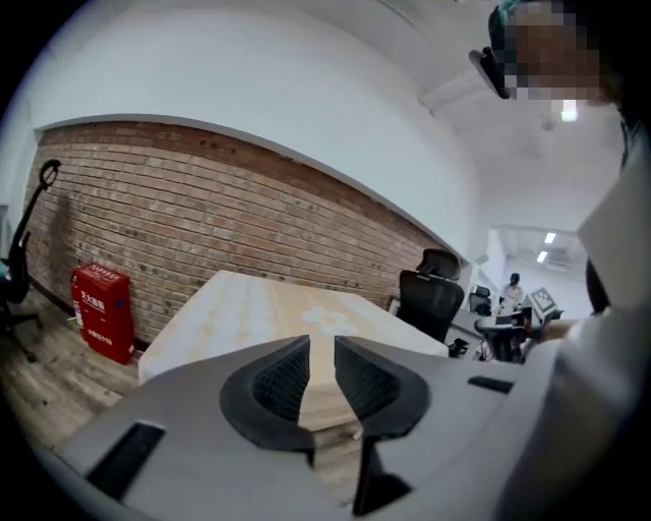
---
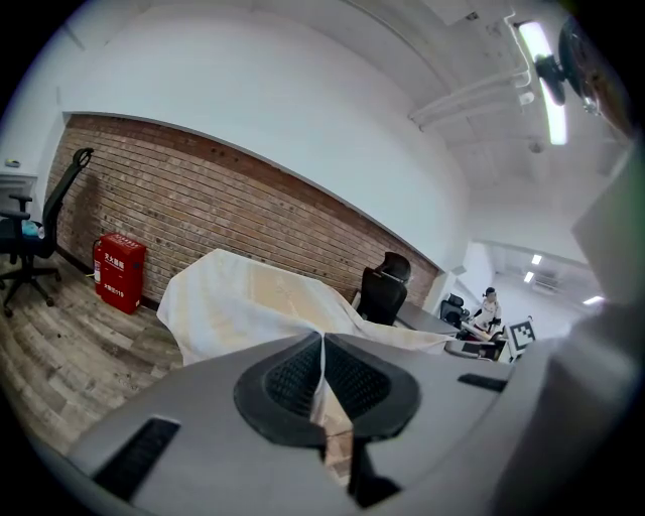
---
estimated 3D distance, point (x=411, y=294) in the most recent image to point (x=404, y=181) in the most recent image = 1574mm
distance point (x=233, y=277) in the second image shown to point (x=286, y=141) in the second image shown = 965mm
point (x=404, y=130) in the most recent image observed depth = 1252mm
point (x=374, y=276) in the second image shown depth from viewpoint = 1213mm
